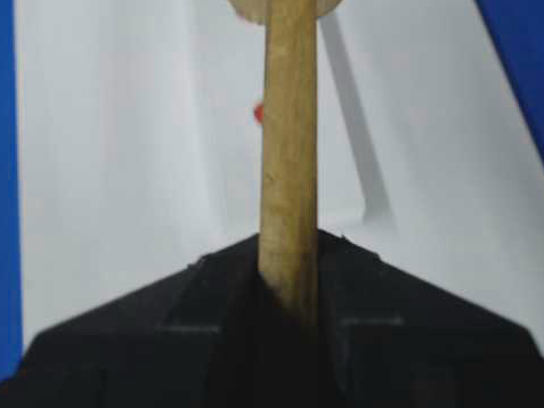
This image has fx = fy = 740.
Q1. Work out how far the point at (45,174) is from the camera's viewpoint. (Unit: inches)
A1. 12.7

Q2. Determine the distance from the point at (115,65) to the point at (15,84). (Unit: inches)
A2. 1.8

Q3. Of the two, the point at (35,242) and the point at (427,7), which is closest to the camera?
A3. point at (35,242)

